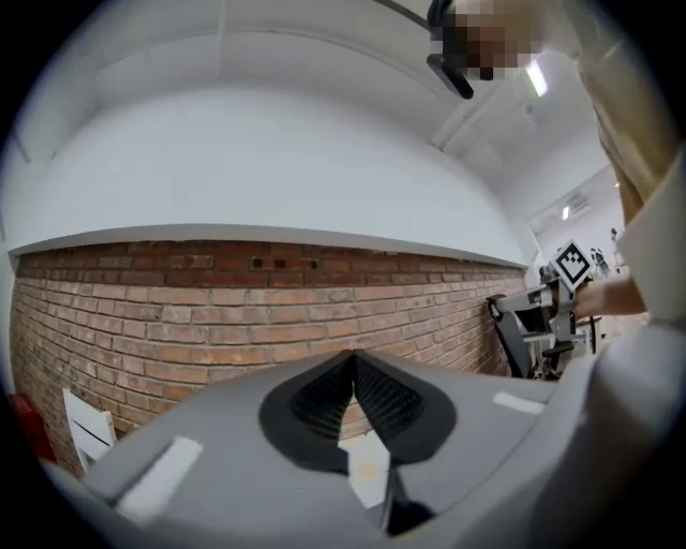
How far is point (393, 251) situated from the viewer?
66.5 cm

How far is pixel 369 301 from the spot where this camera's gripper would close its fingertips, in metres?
0.501

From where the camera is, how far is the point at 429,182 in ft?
2.882

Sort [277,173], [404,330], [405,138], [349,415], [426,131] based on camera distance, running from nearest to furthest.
[349,415]
[277,173]
[404,330]
[405,138]
[426,131]

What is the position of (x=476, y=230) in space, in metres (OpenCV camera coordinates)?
(0.947, -0.309, 0.948)

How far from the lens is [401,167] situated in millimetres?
806

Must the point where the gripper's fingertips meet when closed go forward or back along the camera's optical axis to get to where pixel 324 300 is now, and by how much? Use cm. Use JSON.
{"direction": "forward", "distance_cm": 43.0}

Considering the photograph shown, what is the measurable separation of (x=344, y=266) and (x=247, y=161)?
53.3 centimetres

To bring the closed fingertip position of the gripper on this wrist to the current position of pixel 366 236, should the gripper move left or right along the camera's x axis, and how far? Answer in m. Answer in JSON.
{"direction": "right", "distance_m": 0.063}

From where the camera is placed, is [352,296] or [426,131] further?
[426,131]

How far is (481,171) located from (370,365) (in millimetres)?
3281

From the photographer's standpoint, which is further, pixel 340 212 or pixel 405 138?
pixel 405 138

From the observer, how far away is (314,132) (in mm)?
642

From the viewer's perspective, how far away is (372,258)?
675 millimetres

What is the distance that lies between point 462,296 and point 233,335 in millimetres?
1123

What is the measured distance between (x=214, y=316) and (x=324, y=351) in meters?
0.353

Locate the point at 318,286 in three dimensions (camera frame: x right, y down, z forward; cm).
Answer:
(-9.0, 4.9, 55.0)

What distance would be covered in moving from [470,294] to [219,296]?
1.277 metres

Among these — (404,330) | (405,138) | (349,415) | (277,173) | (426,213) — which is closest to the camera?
(349,415)

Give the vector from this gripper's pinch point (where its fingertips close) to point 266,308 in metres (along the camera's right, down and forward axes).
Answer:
(-0.251, 0.057, 0.354)

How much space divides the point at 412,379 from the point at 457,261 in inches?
44.42

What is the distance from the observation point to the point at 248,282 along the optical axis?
468mm

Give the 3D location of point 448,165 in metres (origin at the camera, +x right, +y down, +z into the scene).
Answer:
(1.029, -1.065, 1.257)

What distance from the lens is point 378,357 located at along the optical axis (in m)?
0.097

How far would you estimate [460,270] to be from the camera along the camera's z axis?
2.995 feet

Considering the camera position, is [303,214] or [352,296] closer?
[303,214]

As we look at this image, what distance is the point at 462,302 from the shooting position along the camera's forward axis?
0.817 meters
